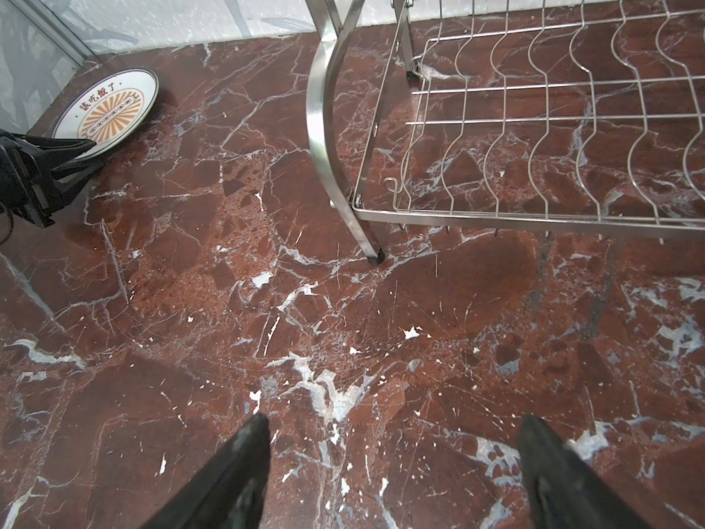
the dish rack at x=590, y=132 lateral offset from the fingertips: 0.20 m right
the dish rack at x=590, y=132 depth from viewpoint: 0.31 m
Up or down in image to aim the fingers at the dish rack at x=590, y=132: Up
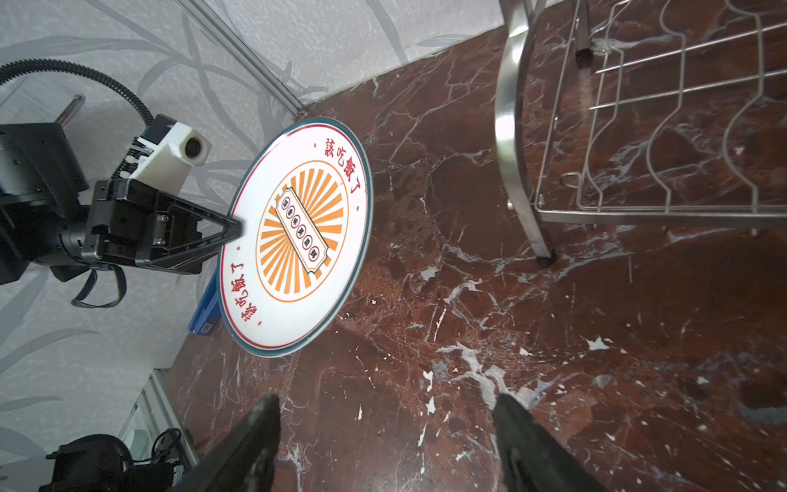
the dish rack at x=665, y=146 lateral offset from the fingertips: 0.24 m right
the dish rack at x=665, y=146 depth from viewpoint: 0.23 m
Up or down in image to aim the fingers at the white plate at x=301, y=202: Up
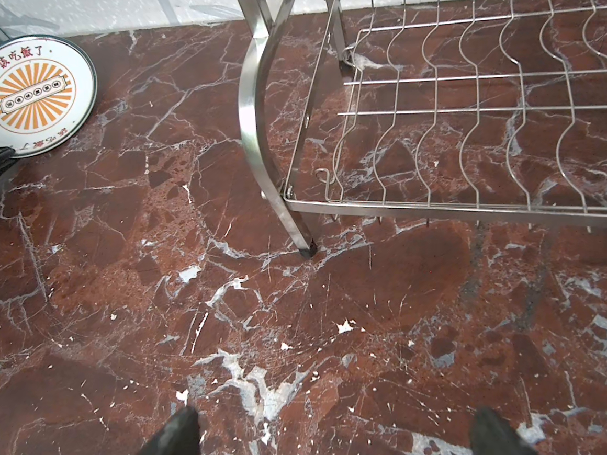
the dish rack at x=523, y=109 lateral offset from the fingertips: 0.19 m right
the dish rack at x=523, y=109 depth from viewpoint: 0.34 m
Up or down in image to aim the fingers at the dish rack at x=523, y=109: Up
